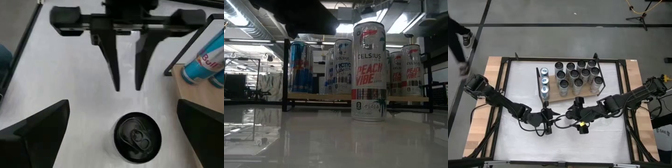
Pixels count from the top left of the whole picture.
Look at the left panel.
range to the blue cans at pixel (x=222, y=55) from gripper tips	22.0 cm
